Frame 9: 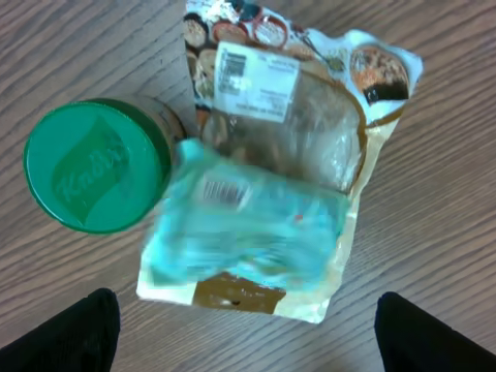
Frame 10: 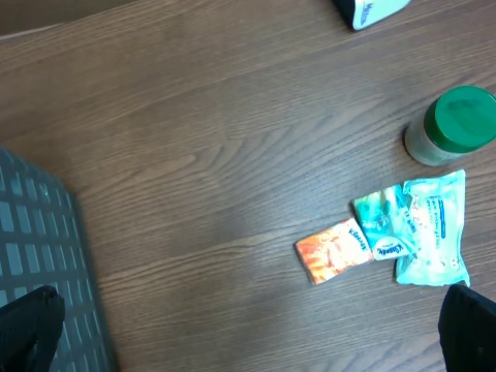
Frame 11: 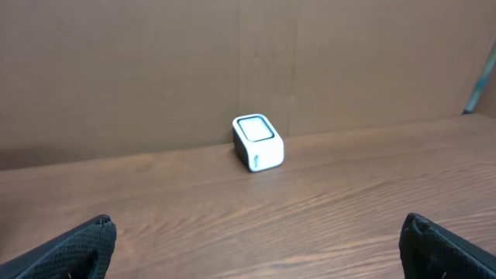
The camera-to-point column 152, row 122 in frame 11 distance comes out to 0.626 metres.
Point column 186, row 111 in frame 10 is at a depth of 0.452 metres.
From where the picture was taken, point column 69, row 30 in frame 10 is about 0.490 metres away.
